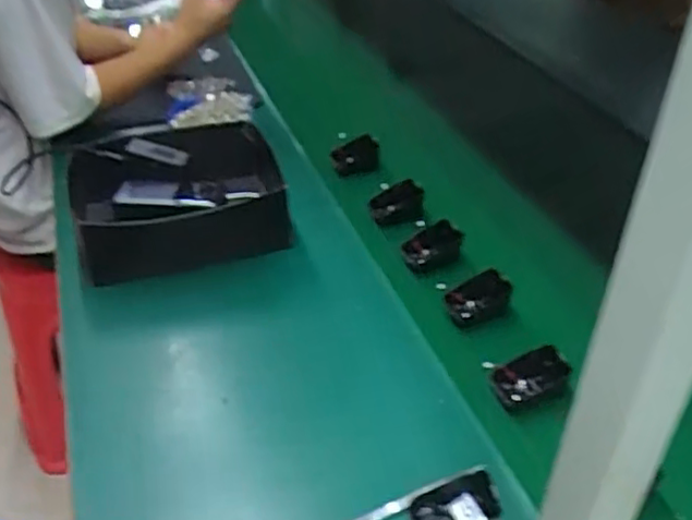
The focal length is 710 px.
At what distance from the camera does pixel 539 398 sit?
633 millimetres

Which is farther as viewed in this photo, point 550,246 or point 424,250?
point 550,246

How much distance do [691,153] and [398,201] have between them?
0.558 metres

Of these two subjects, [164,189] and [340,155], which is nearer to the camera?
[164,189]

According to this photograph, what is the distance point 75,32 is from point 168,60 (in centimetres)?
12.4

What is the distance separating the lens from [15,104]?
0.839 meters

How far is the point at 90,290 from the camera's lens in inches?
28.42

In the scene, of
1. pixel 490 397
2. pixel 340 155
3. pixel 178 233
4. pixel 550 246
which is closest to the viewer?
pixel 490 397

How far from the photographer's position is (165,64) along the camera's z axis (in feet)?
3.237

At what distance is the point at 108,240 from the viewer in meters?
0.721

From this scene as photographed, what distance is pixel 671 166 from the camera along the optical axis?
0.293 meters

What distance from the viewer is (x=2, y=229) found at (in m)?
0.977

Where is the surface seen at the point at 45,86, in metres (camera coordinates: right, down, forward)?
(-0.349, -0.201, 0.817)

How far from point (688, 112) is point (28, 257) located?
3.207 feet

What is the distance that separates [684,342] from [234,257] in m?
0.523

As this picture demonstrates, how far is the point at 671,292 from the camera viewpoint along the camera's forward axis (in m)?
0.317

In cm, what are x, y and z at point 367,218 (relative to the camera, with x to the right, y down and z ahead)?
(2.6, -4.9, 83.1)

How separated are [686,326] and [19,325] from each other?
1053 mm

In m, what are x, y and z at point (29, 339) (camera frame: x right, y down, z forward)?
(-0.510, 0.128, 1.139)

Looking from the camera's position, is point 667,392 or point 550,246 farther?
point 550,246

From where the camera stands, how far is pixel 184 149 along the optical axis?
2.662ft

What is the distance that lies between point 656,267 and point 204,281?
53.9 cm

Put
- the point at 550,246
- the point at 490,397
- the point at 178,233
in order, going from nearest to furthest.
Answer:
the point at 490,397, the point at 178,233, the point at 550,246
